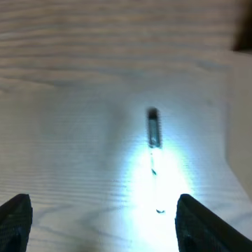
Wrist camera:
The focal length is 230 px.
Query: So if I just push forward from here, do I pass within 37 millimeters of the marker at pixel <152, 128>? Write 1 for yes and 0 for no.
Result: 0
Query: how far forward must the claw go to be level with the marker at pixel <152, 128>
Result: around 179 millimeters
